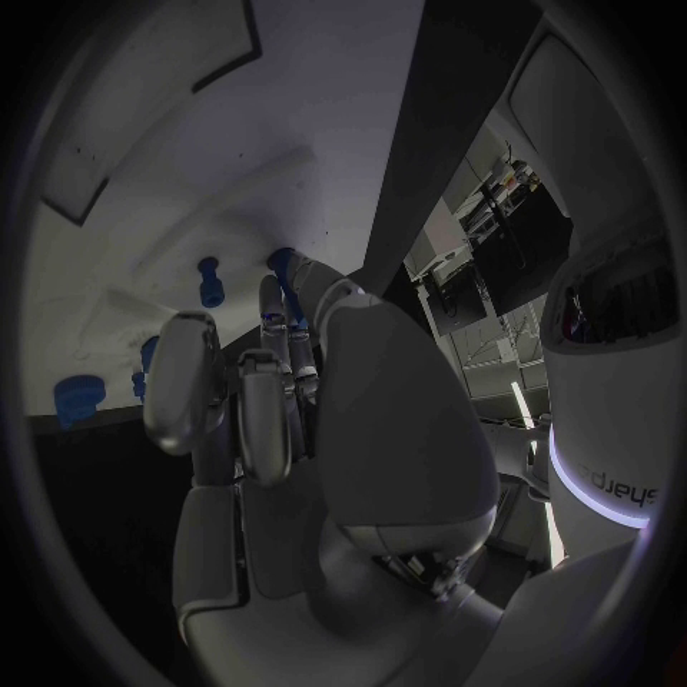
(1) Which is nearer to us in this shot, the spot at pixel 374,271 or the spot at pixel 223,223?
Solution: spot at pixel 223,223
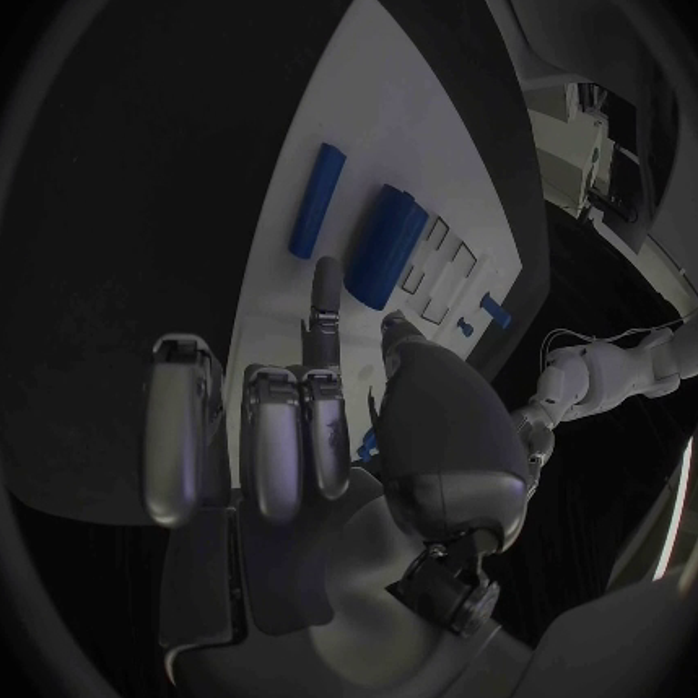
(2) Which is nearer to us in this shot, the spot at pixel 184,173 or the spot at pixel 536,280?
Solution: spot at pixel 184,173
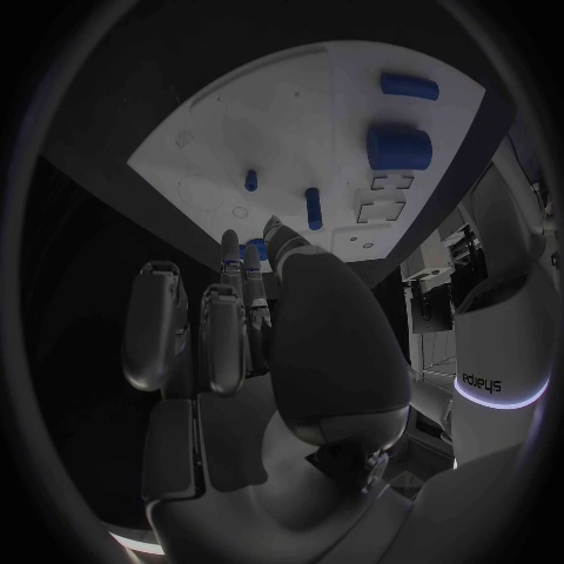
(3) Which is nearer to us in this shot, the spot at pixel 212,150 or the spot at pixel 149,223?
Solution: spot at pixel 212,150
